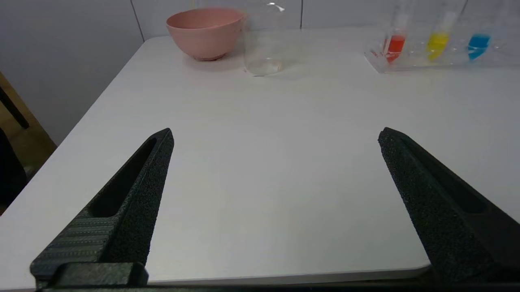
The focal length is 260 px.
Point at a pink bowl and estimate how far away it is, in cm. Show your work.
Location: (190, 31)
Opposite edges: (170, 34), (239, 34)
Span in the image = 239 - 170 = 69 px
Real span ≈ 12.9 cm
Distance = focal length · real span / span in the image = 260 · 12.9 / 69 = 48.6 cm
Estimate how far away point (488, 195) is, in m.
0.265
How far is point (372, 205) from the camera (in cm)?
26.5
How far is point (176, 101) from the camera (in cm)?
42.6
